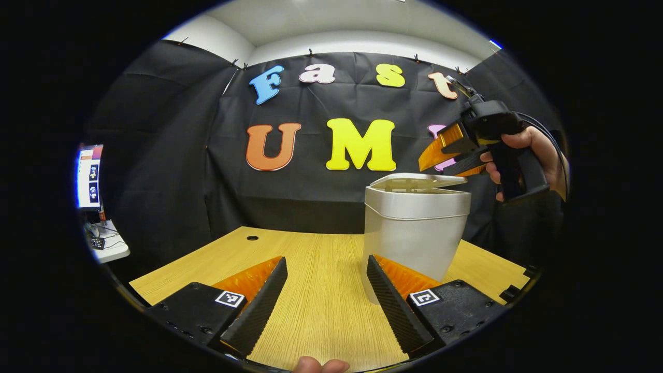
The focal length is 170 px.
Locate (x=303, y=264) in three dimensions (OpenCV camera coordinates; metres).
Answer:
(-0.076, 0.255, 0.448)

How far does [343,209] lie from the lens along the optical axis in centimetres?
74.8

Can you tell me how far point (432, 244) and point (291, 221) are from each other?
25.77 inches

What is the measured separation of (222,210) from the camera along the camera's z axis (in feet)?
2.56

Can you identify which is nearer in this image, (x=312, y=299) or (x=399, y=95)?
(x=312, y=299)

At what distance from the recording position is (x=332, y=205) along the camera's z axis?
0.75m

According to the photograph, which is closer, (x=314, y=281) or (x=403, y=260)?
(x=403, y=260)

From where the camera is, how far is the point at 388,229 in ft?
0.77

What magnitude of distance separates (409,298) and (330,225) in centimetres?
70.2

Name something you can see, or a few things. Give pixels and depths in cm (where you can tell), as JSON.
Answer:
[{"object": "light wooden desk", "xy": [320, 280], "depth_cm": 37.6}, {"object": "lit monitor", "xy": [89, 175]}, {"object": "side table", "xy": [106, 243]}]

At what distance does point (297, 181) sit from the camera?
2.489 feet

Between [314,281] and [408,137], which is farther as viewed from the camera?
[408,137]

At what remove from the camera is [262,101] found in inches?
30.33

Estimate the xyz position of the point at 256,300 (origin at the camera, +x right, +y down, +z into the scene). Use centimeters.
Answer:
(-4.4, 7.5, 7.1)

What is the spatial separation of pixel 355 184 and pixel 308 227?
32.0 cm

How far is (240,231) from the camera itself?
0.68 meters

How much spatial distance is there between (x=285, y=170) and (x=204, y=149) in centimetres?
50.9

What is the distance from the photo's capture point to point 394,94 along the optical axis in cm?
72.6
